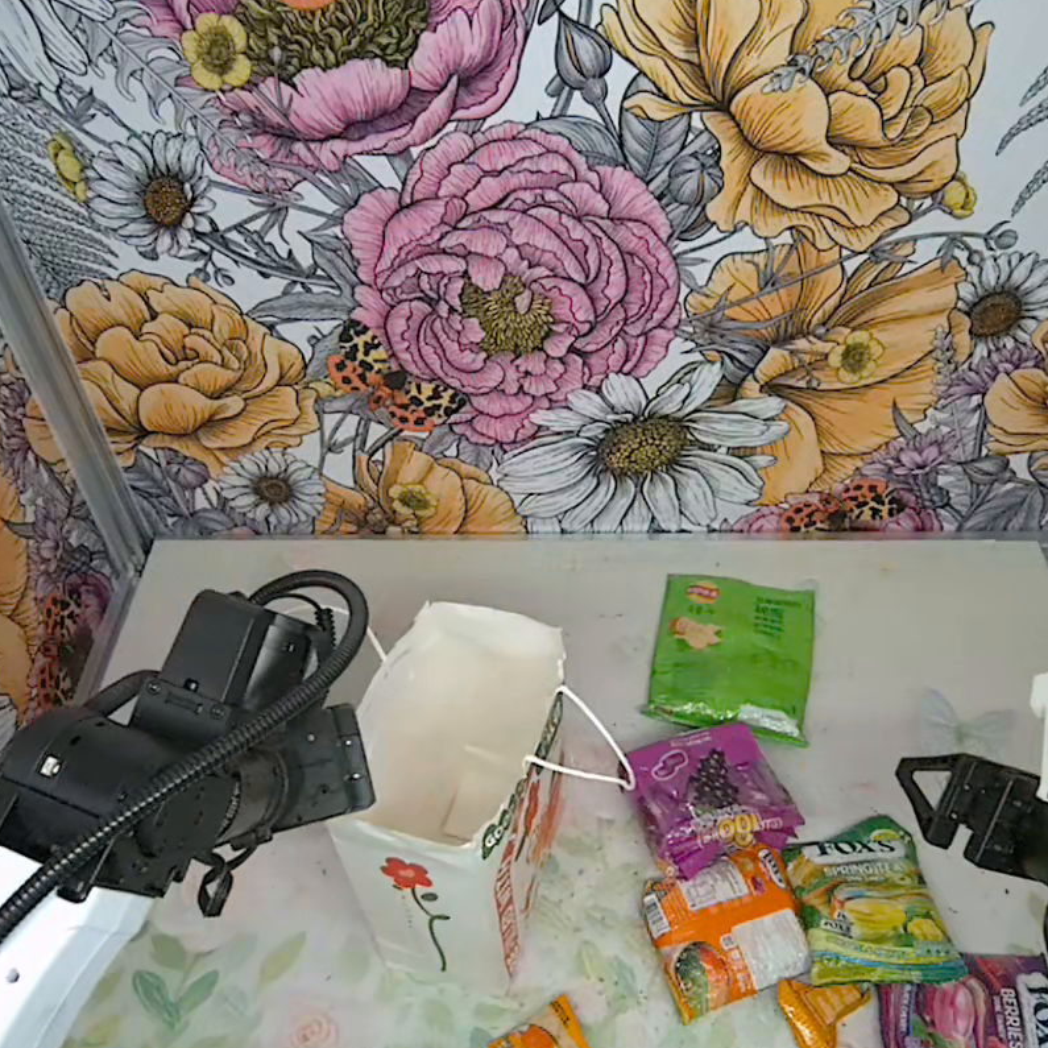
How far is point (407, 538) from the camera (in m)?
1.258
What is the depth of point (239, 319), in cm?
103.0
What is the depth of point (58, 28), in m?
0.825
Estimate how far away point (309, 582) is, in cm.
56.9
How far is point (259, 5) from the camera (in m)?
0.816
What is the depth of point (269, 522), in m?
1.246
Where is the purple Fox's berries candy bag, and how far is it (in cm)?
(997, 1028), 83.0 cm
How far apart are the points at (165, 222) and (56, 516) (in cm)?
34.6
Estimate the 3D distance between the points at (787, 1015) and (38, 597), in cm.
84.9
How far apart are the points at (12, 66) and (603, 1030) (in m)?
0.958
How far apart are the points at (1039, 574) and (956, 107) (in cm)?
56.9
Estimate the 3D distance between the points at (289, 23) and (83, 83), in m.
0.188
